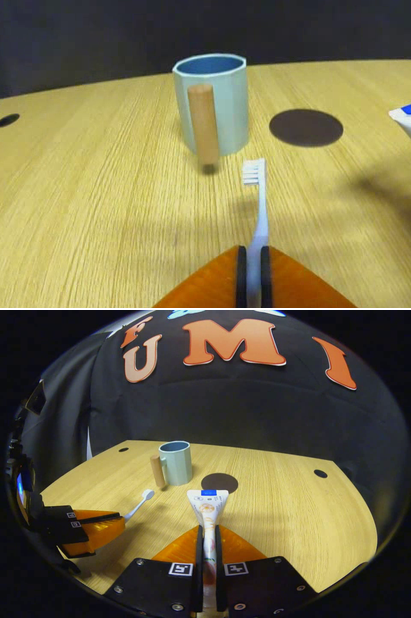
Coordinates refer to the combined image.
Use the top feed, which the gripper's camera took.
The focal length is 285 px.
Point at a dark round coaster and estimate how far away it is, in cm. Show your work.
Position in the image: (305, 127)
Endpoints: (269, 128), (343, 128)
Span in pixels = 343 - 269 = 74 px
True span ≈ 10.5 cm
Distance = focal length * true span / span in pixels = 285 * 10.5 / 74 = 40.4 cm
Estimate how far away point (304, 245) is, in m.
0.228
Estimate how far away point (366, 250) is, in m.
0.217
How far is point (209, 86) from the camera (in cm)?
26.5
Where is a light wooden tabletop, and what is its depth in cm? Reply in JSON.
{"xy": [77, 218], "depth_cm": 25.4}
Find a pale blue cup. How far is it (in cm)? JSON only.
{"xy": [222, 101], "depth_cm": 30.2}
